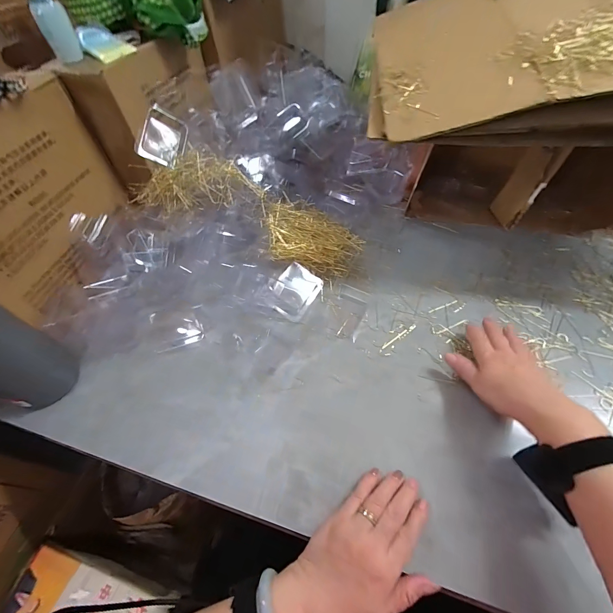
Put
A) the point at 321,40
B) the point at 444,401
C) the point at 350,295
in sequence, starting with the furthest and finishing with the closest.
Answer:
1. the point at 321,40
2. the point at 350,295
3. the point at 444,401

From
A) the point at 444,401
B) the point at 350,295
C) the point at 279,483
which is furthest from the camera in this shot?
the point at 350,295

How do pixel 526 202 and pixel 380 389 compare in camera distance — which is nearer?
pixel 380 389

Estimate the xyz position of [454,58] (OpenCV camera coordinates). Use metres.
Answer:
(0.201, -0.337, 0.411)

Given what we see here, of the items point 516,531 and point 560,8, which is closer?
point 516,531

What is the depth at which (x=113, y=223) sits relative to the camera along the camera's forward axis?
528 millimetres

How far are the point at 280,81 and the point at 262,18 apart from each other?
253 millimetres

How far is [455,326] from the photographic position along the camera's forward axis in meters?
0.46

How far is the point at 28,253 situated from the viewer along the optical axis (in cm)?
42.6

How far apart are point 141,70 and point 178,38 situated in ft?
0.32

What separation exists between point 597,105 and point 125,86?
619 mm

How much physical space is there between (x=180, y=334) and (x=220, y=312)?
7.0 centimetres

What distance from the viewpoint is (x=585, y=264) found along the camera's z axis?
528 mm

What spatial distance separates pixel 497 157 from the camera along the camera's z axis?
0.56 metres

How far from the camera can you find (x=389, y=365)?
1.398 ft

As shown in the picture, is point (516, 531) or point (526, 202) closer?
point (516, 531)

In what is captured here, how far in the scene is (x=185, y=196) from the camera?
1.634 feet

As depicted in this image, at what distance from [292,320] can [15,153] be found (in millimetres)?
425

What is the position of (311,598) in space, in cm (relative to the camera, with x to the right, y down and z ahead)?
(0.4, 26.0, 27.1)

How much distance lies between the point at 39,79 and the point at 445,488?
71.6 cm

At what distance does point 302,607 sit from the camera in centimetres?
26.8

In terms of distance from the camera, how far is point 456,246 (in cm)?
57.1

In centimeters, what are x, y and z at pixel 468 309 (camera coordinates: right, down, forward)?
(25.2, 0.4, 47.5)
